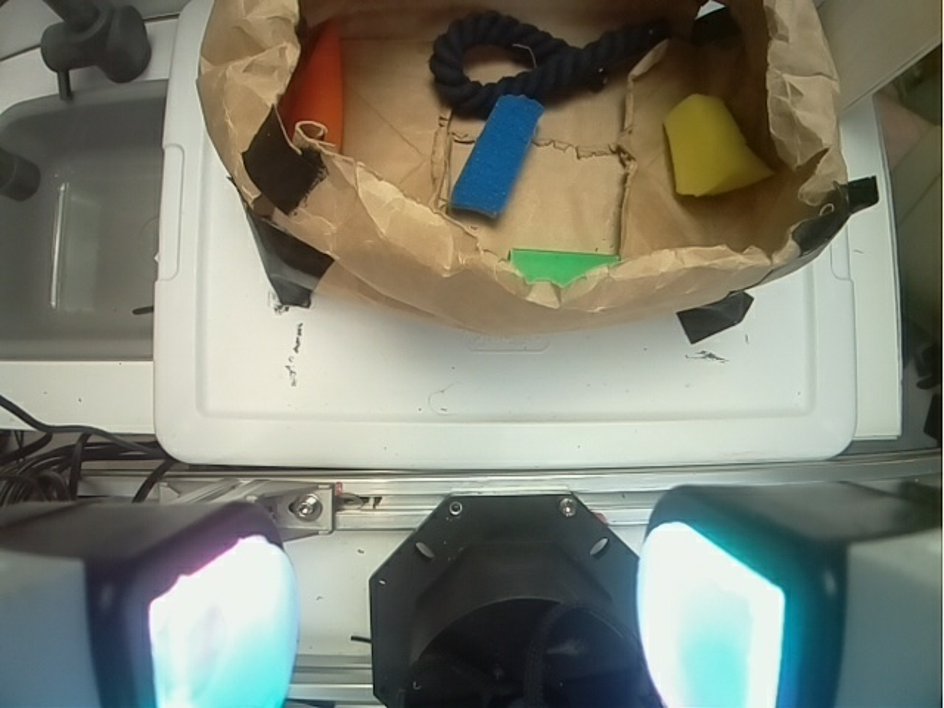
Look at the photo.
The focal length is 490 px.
The breadth of the blue sponge at column 493, row 168 is about 0.027 m.
The camera depth at the blue sponge at column 493, row 168 is 0.263 m.
The yellow sponge at column 713, row 158 appears at a camera distance of 0.246 m.
Edge to edge, the yellow sponge at column 713, row 158 spans 0.039 m.
